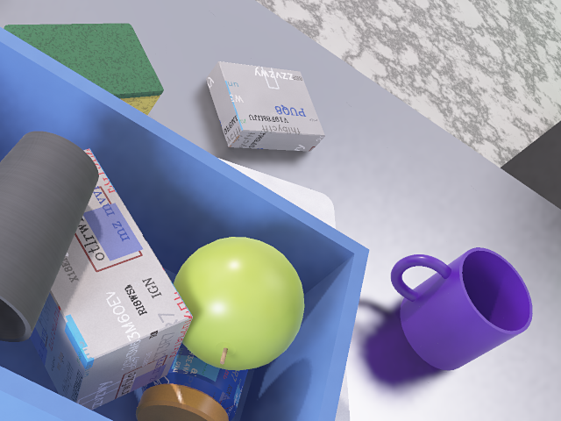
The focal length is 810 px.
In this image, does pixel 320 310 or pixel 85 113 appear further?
pixel 320 310

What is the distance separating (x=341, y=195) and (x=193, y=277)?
1.020 feet

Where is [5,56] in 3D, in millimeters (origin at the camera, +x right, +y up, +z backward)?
(-163, 91, -481)

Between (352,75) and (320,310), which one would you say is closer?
(320,310)

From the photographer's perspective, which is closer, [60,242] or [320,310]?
[60,242]

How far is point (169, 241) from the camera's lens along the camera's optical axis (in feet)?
1.878

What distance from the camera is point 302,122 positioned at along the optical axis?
2.392 ft

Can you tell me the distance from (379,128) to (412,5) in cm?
195.8

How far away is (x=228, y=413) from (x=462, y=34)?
8.003 feet

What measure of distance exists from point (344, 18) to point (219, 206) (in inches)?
77.88

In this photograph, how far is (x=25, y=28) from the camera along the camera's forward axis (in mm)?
600

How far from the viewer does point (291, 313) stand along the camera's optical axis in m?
0.462

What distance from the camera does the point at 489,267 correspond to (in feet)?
2.298

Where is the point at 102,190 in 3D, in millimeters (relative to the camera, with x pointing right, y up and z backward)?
(-103, 11, -471)

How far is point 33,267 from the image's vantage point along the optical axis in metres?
0.387

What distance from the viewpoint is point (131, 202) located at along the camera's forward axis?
0.551m

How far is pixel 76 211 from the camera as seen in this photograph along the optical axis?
42.1 centimetres
